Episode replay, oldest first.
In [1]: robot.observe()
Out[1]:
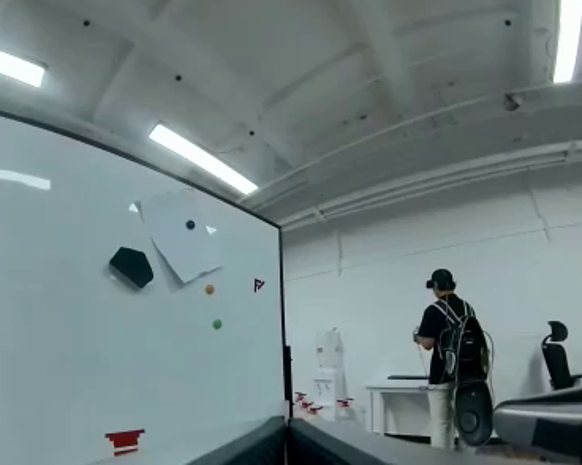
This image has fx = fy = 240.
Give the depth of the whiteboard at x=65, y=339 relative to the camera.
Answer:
approximately 0.39 m
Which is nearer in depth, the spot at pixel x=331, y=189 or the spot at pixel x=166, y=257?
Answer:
the spot at pixel x=166, y=257
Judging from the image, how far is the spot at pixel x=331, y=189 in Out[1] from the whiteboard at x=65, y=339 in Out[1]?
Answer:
approximately 3.44 m
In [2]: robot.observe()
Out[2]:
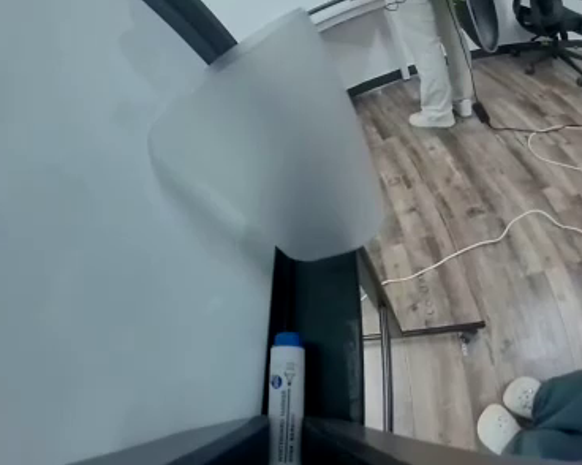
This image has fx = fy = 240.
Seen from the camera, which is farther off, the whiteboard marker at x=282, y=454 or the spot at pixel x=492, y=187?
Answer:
the spot at pixel x=492, y=187
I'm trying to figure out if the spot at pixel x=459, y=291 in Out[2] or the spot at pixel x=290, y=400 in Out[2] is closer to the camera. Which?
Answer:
the spot at pixel x=290, y=400 in Out[2]
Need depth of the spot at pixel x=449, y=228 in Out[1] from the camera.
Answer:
approximately 2.66 m
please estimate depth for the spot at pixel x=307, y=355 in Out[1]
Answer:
approximately 2.96 m
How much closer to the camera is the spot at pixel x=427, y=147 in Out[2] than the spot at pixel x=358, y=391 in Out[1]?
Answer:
1.06 m
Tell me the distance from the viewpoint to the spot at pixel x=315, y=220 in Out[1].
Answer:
approximately 3.32 m
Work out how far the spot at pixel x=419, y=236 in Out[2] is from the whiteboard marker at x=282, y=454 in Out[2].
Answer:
approximately 1.16 m
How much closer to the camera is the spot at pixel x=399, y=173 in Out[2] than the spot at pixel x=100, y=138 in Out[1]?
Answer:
1.29 m
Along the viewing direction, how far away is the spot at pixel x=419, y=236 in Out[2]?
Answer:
approximately 1.06 m
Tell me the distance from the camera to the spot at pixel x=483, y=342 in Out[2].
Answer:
approximately 0.68 m
